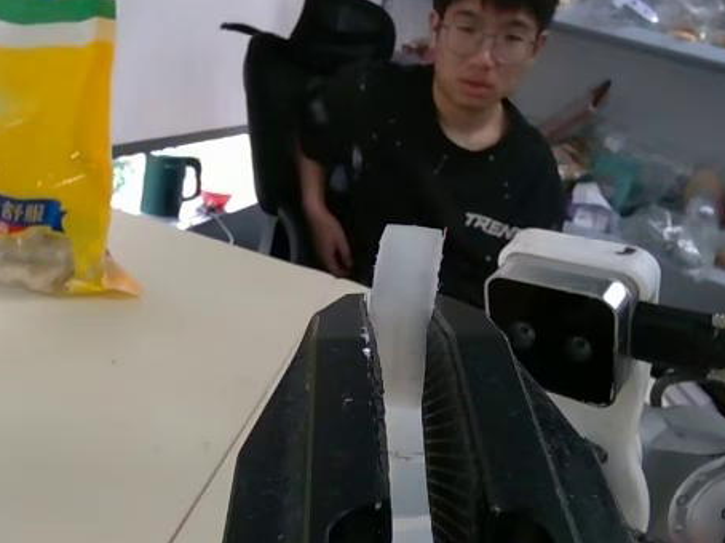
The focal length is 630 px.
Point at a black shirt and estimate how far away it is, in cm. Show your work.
Position in the image: (372, 128)
Opposite edges: (307, 155), (565, 209)
Size in the image = sqrt((565 - 307)^2 + (209 - 155)^2) = 264 px
Physical size ≈ 46.4 cm
Distance from the camera = focal length * physical size / size in the image = 630 * 46.4 / 264 = 110.7 cm
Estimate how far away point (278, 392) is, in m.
0.075
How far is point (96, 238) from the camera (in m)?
0.549
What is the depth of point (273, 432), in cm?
6.8
